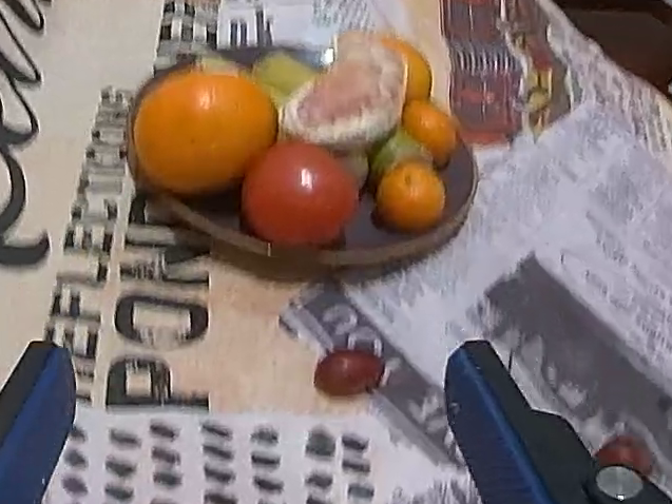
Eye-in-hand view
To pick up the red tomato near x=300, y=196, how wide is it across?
4.7 cm

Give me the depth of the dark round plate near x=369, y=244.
30.5 cm

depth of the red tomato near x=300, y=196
27.2 cm

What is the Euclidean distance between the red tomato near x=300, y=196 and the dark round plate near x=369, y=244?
5.3 cm

